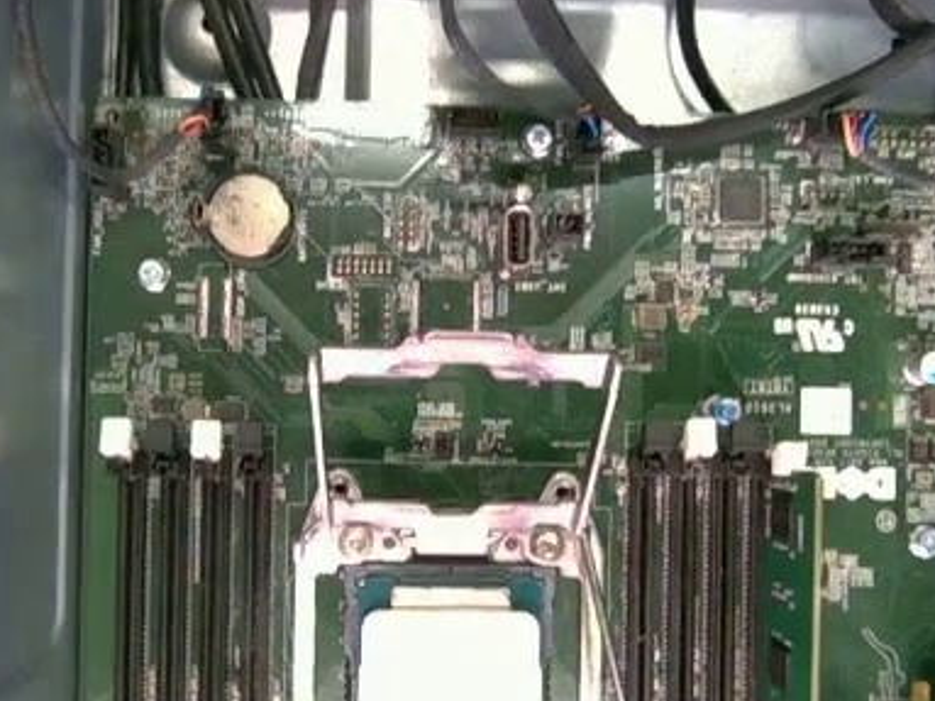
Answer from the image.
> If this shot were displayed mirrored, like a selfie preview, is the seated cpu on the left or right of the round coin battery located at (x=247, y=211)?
Left
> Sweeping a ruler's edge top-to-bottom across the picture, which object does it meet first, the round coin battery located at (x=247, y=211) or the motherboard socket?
The round coin battery
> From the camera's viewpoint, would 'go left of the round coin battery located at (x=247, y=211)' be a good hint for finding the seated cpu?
No
